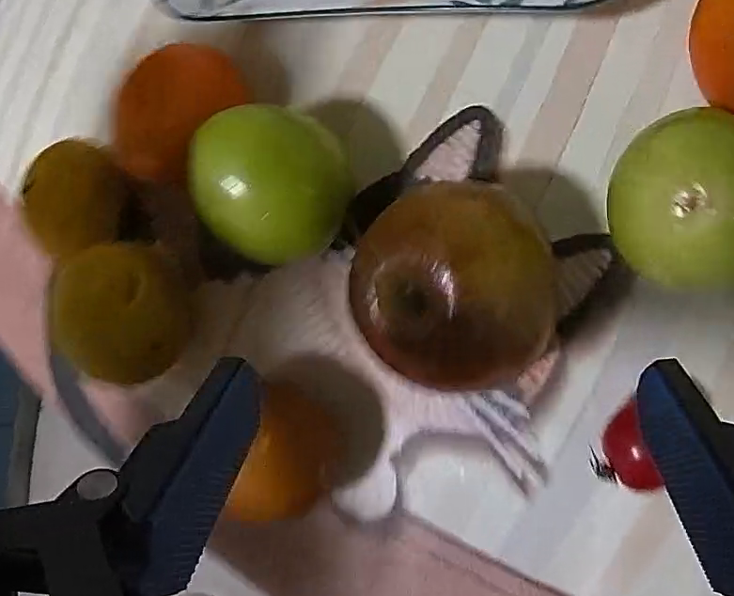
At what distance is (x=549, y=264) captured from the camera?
0.528 ft

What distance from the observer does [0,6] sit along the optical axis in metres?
0.364

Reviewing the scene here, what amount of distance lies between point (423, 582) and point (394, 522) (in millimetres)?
29

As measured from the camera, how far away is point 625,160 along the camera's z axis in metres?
0.144

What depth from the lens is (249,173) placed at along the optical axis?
18.5 centimetres

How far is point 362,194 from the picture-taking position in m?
0.225

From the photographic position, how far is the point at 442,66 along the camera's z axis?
0.691ft

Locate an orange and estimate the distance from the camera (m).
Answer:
(273,467), 0.188 m

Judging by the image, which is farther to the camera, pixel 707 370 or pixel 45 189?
pixel 45 189

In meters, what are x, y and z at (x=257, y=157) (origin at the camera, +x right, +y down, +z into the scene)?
(-0.037, -0.045, 0.184)

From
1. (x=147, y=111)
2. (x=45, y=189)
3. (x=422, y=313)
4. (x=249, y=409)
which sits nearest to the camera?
(x=249, y=409)

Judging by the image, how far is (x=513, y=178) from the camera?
0.200 meters

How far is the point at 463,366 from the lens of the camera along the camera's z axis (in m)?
0.158

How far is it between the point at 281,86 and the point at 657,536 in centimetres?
23.7

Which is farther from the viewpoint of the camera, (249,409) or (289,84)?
(289,84)

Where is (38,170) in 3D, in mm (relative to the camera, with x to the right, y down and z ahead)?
(-155, -52, 235)

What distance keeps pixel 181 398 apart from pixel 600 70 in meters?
0.229

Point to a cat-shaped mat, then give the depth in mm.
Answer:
(452, 411), 210 mm

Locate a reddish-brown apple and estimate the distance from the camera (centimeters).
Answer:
(452, 289), 15.1 centimeters

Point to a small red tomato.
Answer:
(631, 448)
